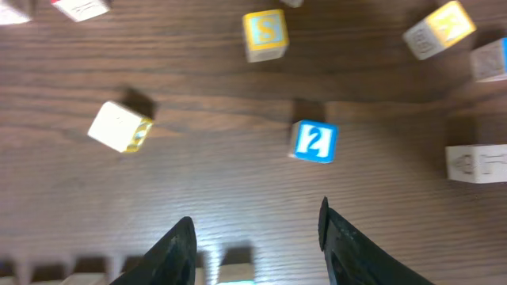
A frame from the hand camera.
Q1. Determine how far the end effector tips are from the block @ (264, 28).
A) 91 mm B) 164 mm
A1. B

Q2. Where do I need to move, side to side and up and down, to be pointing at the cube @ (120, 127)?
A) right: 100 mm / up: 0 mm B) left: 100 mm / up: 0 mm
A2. B

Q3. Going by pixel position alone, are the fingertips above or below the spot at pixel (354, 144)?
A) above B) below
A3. B

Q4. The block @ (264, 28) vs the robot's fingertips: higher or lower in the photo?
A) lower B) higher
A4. B

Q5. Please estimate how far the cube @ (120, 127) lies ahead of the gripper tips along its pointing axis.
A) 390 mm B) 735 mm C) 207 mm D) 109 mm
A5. D

